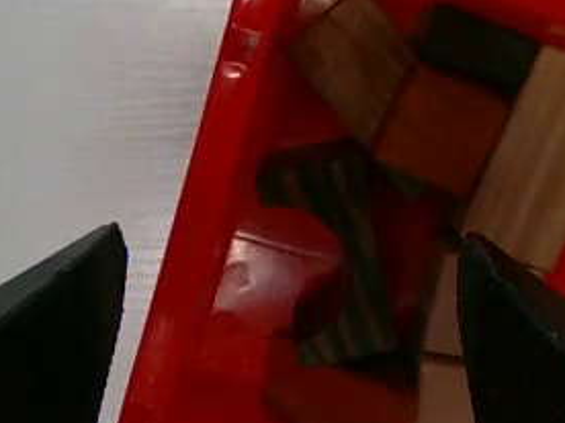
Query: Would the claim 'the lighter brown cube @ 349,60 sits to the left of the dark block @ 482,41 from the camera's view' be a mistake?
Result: no
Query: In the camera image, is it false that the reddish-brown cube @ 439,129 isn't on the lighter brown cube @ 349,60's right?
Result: yes
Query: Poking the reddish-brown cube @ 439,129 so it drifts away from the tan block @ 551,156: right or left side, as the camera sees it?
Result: right
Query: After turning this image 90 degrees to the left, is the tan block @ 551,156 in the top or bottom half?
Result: top
